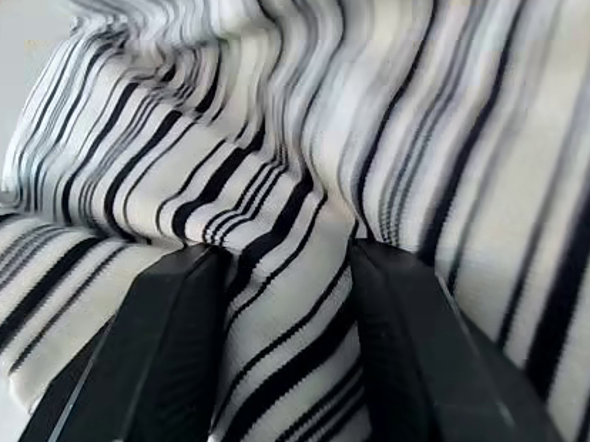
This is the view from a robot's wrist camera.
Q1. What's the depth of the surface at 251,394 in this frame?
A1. Its depth is about 3.2 inches.

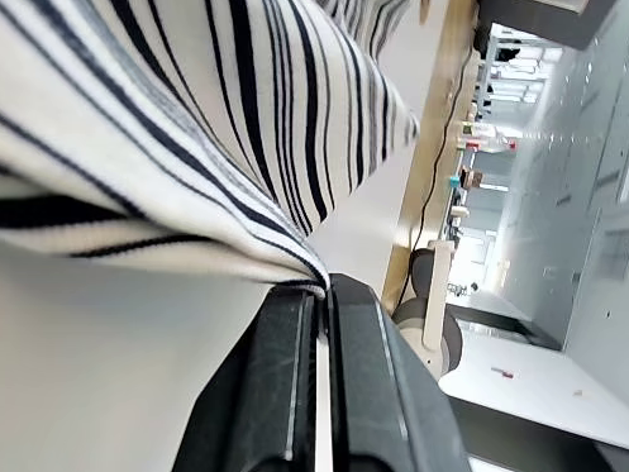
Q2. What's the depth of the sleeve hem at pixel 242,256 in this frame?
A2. Its depth is about 3.2 inches.

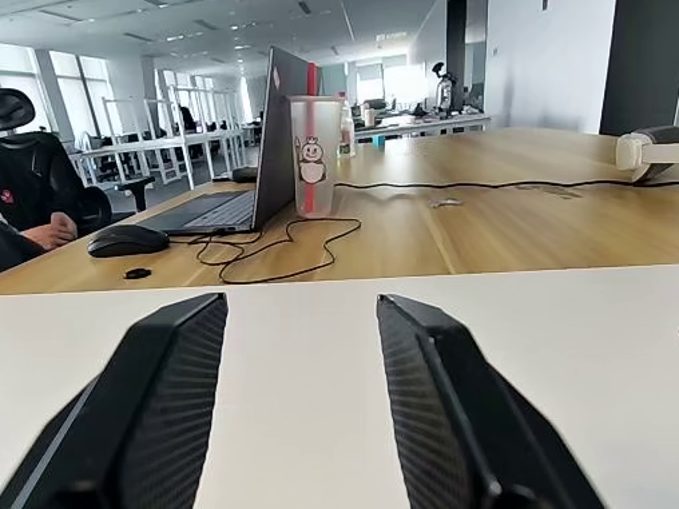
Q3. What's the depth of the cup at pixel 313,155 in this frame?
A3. Its depth is about 22.8 inches.

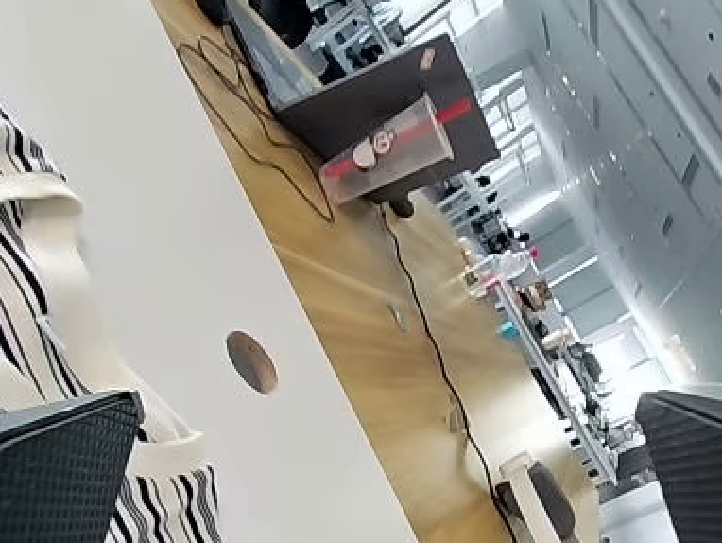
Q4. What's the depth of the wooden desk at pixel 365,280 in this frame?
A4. Its depth is about 27.3 inches.

